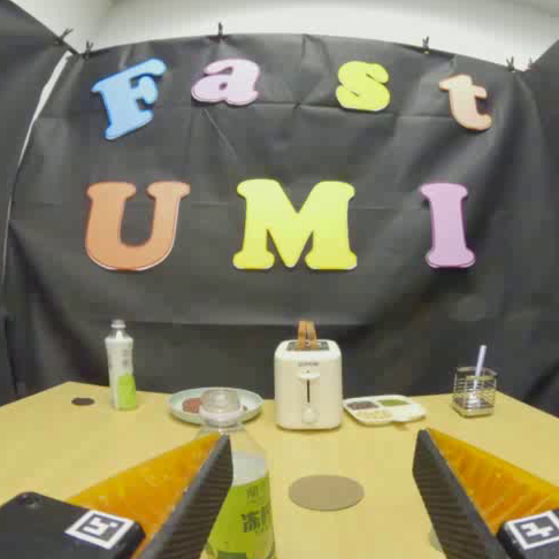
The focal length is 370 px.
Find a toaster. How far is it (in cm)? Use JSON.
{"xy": [306, 357], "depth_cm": 62.8}
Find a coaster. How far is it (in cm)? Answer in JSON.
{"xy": [322, 492], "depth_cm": 38.7}
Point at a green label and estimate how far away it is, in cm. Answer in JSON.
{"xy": [240, 541], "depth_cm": 18.5}
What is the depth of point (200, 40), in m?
0.978
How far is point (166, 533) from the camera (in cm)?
7.0
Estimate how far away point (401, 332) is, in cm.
99.0
